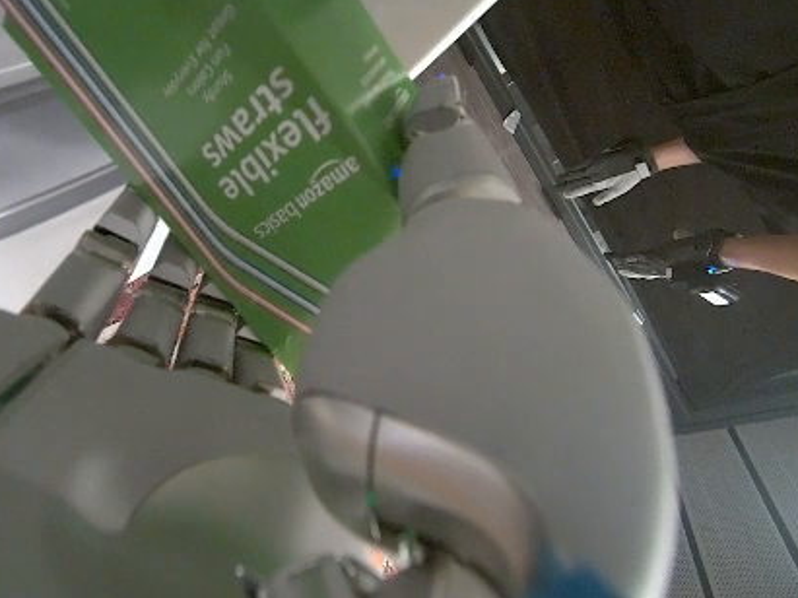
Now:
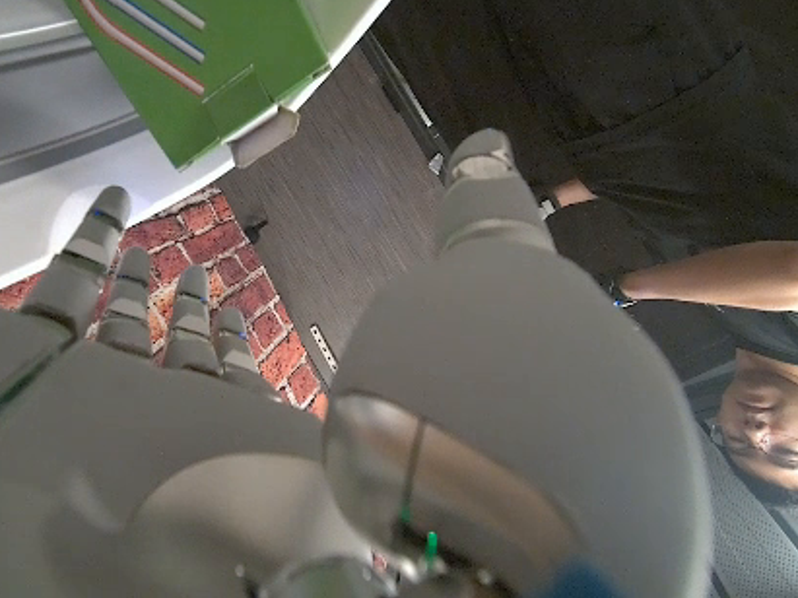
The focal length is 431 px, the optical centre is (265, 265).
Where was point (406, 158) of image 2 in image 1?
[479, 119]
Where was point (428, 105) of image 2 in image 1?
[504, 54]
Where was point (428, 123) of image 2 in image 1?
[501, 70]
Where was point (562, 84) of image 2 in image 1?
[676, 35]
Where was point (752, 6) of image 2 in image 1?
out of view
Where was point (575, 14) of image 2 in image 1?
out of view
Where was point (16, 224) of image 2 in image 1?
hidden
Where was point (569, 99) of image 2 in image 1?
[684, 53]
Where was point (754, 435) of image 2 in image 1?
out of view
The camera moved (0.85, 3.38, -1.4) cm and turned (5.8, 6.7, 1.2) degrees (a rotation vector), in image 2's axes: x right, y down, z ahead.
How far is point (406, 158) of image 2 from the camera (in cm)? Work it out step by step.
Match in image 1: (479, 119)
Lens distortion: small, but non-square pixels can throw off triangulation
Estimated depth ≈ 163.7 cm
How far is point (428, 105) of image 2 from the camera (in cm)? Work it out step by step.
Match in image 1: (504, 54)
Lens distortion: small, but non-square pixels can throw off triangulation
Estimated depth ≈ 142.5 cm
